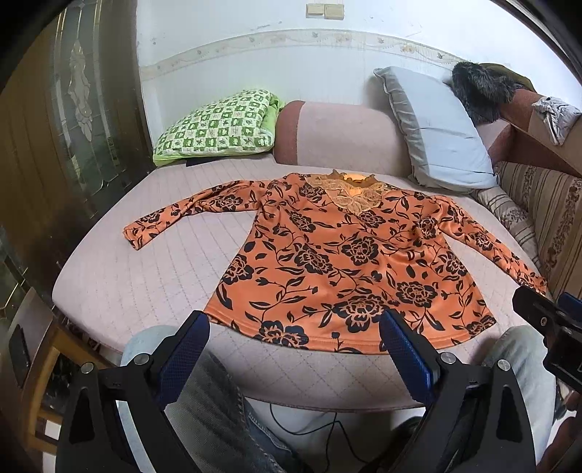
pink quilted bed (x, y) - column 120, row 277
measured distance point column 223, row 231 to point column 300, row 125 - 528 millimetres
